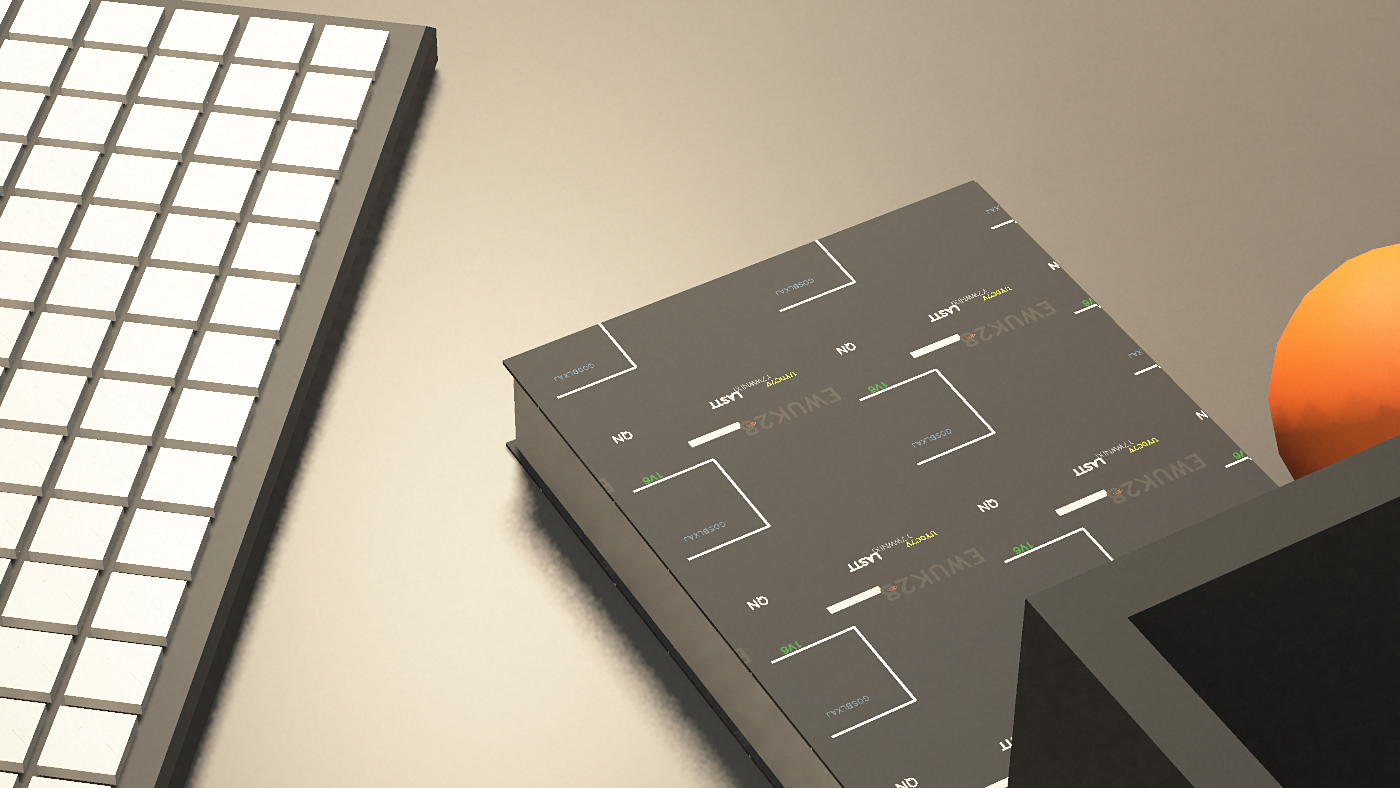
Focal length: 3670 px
How long would a straight line from pixel (8,761) to pixel (488,401) be (cm)? A rough figure will do.
About 15 cm.
checking depth order, pixel (8,761) or pixel (991,139) nearer the camera?
Pixel (8,761).
What distance separates pixel (427,611) from pixel (362,38) (cm)? A rough figure will do.
About 18 cm.
What's the z-distance of pixel (1044,303) from the camera (cm)? A rough figure will do.
About 82 cm.
How far back from the lens is pixel (1297,446) (cm)? A rough figure will do.
About 78 cm.
